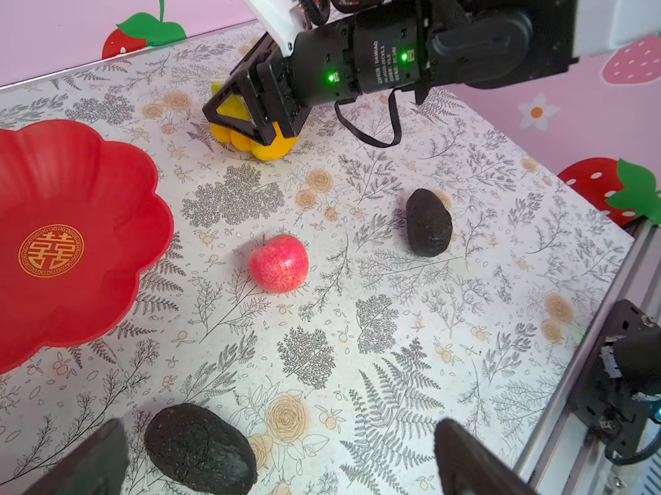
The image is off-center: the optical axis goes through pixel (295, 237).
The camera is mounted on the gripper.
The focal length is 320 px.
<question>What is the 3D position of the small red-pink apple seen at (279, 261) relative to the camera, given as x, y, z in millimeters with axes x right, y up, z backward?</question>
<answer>-5, -7, -322</answer>
